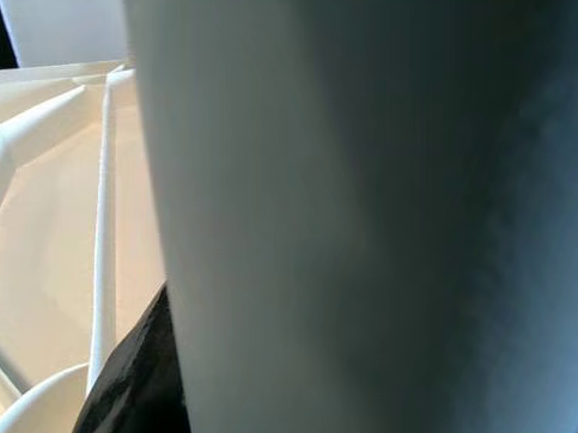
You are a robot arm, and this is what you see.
1. Guess how far pixel (144, 379) is from the lens. Give it in m. No need to be exact. Use a full sentence.
Pixel (144, 379) lies at roughly 0.06 m from the camera.
2. Guess how far pixel (260, 343) is from the lens. Give it in m. No need to be exact. Use a full sentence.
Pixel (260, 343) lies at roughly 0.06 m from the camera.
3. Guess how far pixel (527, 55) is from the lens. Give it in m. No need to be exact. Use a full sentence.
Pixel (527, 55) lies at roughly 0.04 m from the camera.
4. Guess how far pixel (417, 160) is from the lens. Give it in m. No need to be exact. Use a full sentence.
Pixel (417, 160) lies at roughly 0.04 m from the camera.
5. Guess how far pixel (16, 373) is from the lens. Give it in m. No need to be exact. Use a full sentence.
Pixel (16, 373) lies at roughly 0.16 m from the camera.
6. Guess how far pixel (226, 28) is from the lens. Give it in m. No need to be exact. Use a full sentence.
Pixel (226, 28) lies at roughly 0.04 m from the camera.
7. What is the depth value of pixel (1, 334), in m? No need to be exact. Use a full sentence.
The camera sees pixel (1, 334) at a depth of 0.17 m.
